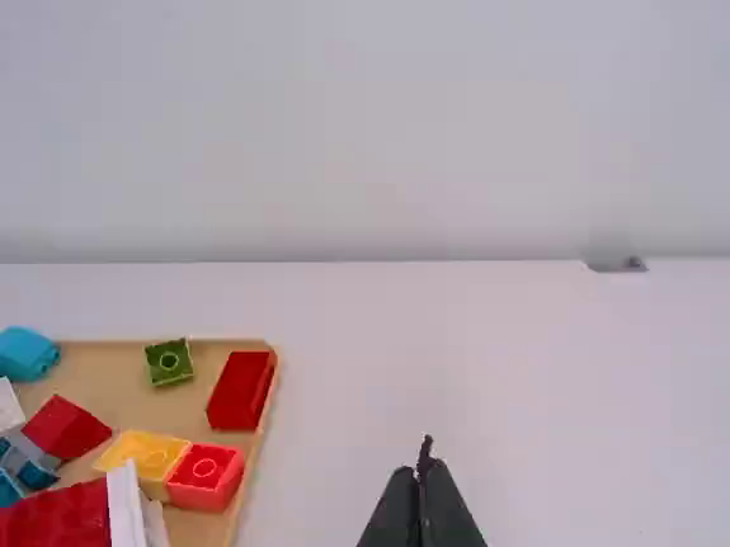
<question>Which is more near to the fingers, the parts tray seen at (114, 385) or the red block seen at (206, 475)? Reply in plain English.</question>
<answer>My pick is the red block.</answer>
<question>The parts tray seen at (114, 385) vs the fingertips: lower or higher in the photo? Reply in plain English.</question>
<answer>In the photo, the parts tray seen at (114, 385) appears higher than the fingertips.</answer>
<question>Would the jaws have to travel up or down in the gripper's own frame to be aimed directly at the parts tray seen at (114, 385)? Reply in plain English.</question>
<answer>It's down.</answer>
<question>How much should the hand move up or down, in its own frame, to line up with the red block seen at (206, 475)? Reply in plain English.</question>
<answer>Move the gripper 5.6 inches down.</answer>
